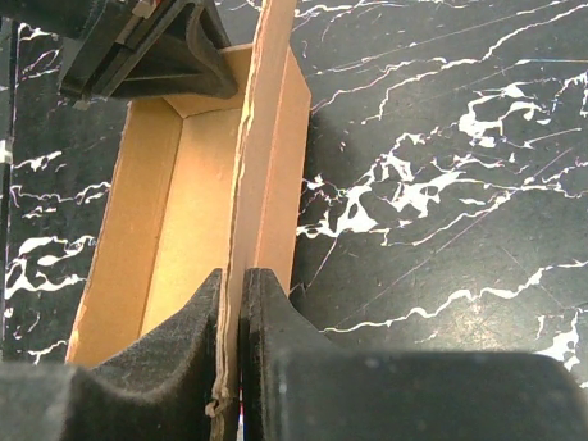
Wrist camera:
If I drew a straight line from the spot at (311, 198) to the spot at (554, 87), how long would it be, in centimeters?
~14.5 centimeters

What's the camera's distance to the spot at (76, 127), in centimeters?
~36.0 centimeters

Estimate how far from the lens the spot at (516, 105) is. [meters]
~0.283 meters

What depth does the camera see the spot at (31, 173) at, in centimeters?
~35.7 centimeters

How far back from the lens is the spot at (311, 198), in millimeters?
~296 millimeters

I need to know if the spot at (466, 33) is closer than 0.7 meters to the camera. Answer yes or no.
yes

